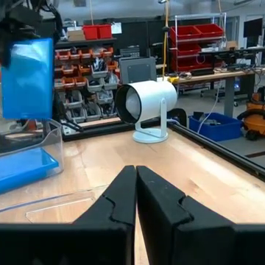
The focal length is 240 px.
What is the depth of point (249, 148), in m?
2.41
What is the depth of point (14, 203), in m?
0.44
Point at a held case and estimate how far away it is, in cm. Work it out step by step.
Location: (28, 76)
Opposite edges: (27, 40), (27, 118)
Size in the image = 118 - 40 = 78 px
Physical size: about 17.9 cm
Distance = focal length * physical size / size in the image = 240 * 17.9 / 78 = 55.1 cm
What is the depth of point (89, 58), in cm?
217.4
